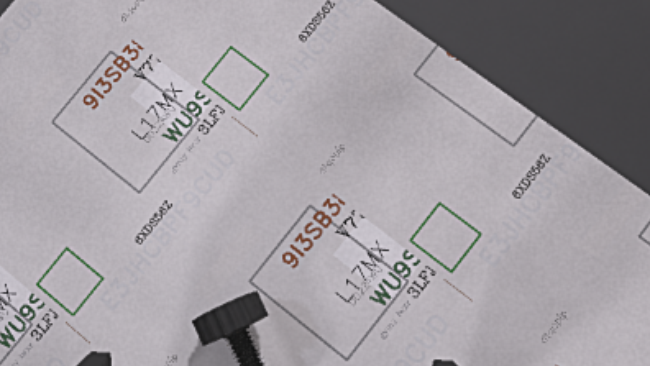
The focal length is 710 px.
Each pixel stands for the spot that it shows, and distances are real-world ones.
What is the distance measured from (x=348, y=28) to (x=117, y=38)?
2.03 inches

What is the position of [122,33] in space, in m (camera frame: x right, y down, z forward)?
(-0.046, -0.033, 0.159)

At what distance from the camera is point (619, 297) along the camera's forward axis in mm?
147

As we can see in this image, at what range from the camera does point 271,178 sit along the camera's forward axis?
152mm

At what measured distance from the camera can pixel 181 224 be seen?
0.494ft

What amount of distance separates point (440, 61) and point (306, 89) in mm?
29

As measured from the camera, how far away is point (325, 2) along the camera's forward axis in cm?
15.9

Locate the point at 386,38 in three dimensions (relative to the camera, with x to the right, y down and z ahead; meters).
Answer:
(0.013, -0.031, 0.158)

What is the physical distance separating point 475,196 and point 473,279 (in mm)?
17

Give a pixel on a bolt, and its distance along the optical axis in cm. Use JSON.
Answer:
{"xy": [233, 329], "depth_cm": 13.3}

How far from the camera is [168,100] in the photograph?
15.6 cm

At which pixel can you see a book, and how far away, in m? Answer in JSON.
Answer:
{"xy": [304, 189], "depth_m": 0.152}

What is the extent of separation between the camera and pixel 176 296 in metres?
0.148

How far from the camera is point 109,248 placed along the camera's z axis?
0.150 meters

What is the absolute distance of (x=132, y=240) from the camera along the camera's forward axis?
0.492ft
